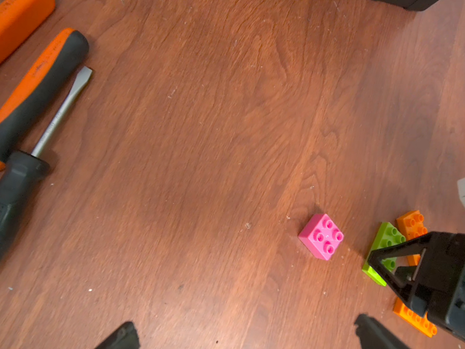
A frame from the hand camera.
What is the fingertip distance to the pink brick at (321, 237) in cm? Around 14.8 centimeters, I'd say.
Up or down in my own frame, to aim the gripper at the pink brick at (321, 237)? Move down.
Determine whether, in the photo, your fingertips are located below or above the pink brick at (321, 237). The fingertips appear below the pink brick at (321, 237) in the photo.
